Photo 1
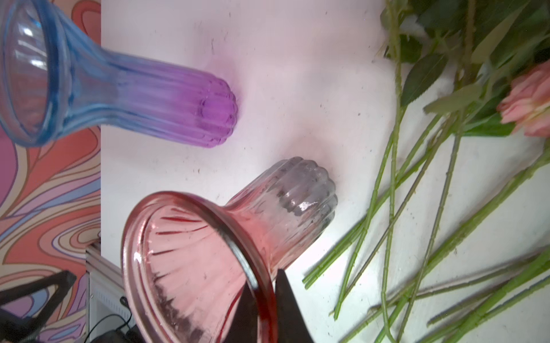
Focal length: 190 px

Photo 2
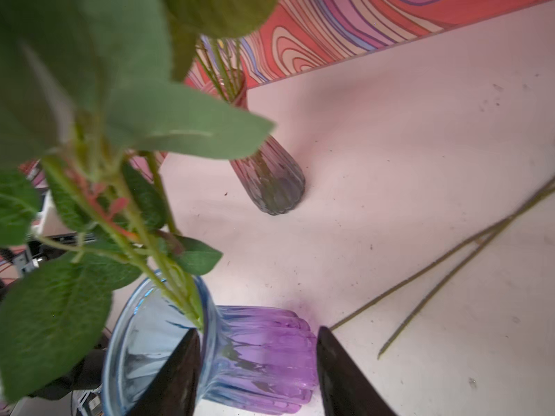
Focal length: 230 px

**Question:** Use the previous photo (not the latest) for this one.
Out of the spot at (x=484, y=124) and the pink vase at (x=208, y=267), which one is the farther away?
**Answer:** The spot at (x=484, y=124).

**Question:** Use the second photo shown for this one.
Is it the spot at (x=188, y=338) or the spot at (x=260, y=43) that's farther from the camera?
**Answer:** The spot at (x=260, y=43).

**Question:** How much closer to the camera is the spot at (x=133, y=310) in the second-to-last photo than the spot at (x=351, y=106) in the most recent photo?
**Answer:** 14 inches.

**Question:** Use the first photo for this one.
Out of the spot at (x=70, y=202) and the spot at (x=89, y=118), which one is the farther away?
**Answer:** The spot at (x=70, y=202).

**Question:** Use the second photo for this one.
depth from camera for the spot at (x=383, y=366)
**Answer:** 11 inches.

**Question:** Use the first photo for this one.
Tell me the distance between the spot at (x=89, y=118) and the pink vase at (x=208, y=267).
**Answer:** 6 inches.

